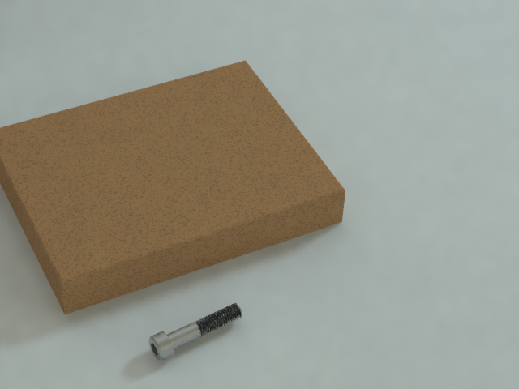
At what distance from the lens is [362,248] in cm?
63.4

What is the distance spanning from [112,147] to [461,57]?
0.23 meters

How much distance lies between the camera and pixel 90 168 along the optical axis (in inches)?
24.98

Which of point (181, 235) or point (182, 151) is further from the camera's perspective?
point (182, 151)

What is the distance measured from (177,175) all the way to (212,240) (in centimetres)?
4.5

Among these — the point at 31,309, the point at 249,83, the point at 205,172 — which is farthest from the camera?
the point at 249,83

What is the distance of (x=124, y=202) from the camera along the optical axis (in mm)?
618

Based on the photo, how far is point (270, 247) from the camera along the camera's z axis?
63.2cm

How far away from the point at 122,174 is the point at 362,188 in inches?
5.13

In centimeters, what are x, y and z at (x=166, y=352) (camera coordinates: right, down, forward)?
(-4.3, 7.3, 57.1)

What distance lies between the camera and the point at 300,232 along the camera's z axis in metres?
0.64

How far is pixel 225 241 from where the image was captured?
0.61 m

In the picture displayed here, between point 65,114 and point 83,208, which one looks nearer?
point 83,208

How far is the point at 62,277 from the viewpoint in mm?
580

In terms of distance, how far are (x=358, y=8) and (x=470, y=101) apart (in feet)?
0.35

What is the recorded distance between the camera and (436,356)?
0.58 m

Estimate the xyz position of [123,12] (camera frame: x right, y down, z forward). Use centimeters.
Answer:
(-8.5, -11.4, 77.4)

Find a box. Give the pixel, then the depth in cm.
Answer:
(162, 183), 62.8 cm
